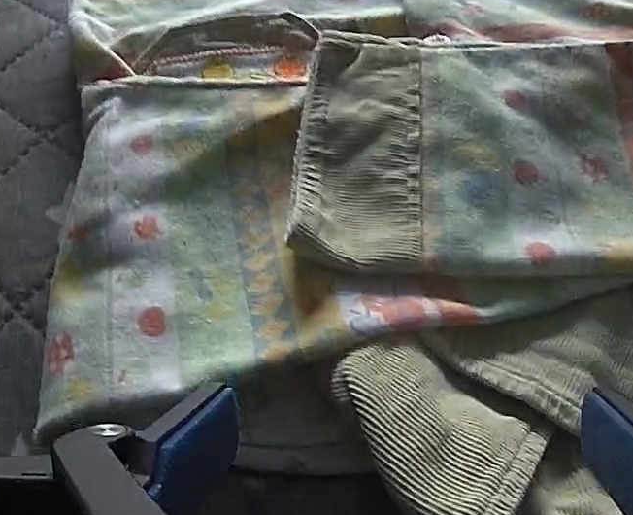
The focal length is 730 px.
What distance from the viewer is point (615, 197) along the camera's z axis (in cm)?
21.6

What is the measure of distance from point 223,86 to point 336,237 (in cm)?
8.3

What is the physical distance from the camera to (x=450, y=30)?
0.929 feet

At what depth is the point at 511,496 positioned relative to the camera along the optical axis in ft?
0.465

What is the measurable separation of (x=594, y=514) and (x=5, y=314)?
177 millimetres

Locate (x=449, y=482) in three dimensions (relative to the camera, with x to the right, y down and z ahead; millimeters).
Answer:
(27, 48, 147)

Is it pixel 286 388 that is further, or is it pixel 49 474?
pixel 286 388

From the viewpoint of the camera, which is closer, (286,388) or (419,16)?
(286,388)

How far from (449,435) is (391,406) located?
1.4 centimetres

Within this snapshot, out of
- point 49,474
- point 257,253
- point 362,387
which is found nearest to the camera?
point 49,474

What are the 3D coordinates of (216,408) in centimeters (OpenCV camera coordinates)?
(-1.8, 2.7, 12.8)

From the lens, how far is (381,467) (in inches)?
6.00

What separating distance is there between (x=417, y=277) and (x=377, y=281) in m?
0.011

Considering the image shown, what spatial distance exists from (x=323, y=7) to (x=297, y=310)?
16.3cm

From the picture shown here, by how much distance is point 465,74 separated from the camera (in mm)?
237

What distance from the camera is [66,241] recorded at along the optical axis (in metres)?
0.209

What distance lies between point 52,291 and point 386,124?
0.114 meters

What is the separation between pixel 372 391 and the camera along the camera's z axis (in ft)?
0.537

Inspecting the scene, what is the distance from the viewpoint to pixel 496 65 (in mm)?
245

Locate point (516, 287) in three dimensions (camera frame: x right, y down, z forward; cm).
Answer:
(5.5, 0.8, 19.4)

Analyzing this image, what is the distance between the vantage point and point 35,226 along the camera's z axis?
0.233 meters

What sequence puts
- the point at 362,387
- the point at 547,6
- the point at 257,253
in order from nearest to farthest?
the point at 362,387 < the point at 257,253 < the point at 547,6

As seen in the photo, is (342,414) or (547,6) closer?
(342,414)
